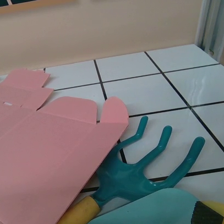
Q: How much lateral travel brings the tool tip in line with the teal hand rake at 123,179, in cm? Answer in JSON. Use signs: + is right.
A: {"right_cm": 3.5}
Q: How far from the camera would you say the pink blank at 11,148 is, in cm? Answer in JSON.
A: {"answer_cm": 25.4}
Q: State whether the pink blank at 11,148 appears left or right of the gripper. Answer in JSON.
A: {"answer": "left"}
